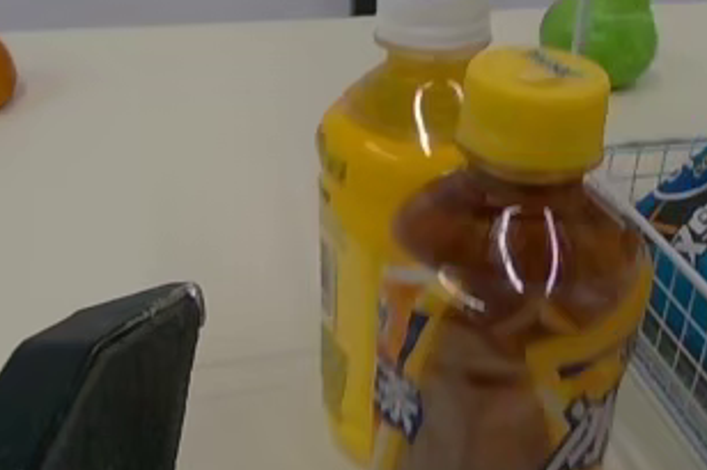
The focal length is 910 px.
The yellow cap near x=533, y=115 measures 3 centimeters across.
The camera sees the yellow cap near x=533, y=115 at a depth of 18 centimeters.
